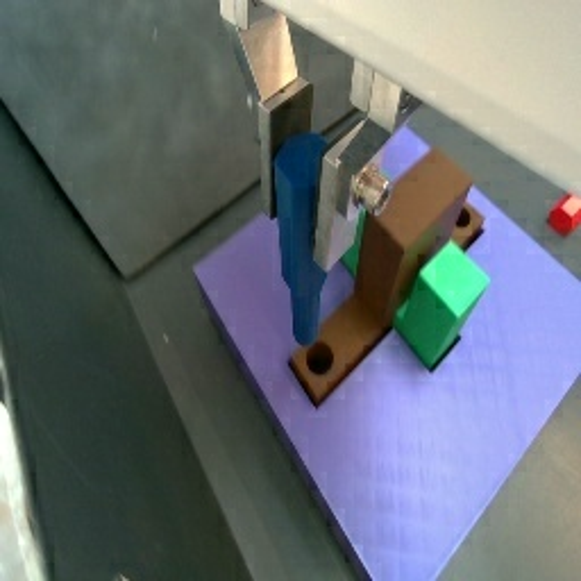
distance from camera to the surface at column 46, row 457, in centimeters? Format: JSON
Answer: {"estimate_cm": 15.8}
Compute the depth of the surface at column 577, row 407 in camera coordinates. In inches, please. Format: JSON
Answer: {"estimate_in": 11.2}
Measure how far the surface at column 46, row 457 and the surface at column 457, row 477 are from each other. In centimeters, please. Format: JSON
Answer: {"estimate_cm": 22.5}
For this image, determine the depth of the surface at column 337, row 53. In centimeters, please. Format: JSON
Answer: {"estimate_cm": 41.8}
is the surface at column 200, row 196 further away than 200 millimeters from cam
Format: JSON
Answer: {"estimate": true}
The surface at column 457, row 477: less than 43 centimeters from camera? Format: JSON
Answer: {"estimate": true}
